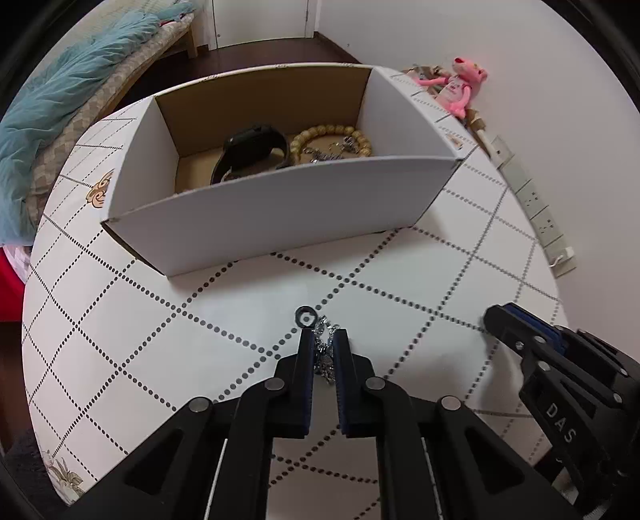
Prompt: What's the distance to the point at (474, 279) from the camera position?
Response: about 15.9 centimeters

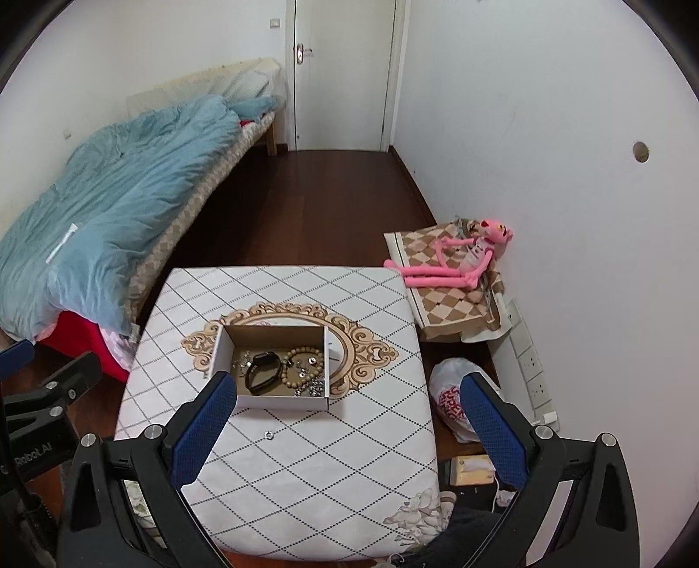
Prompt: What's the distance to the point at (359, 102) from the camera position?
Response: about 187.7 centimeters

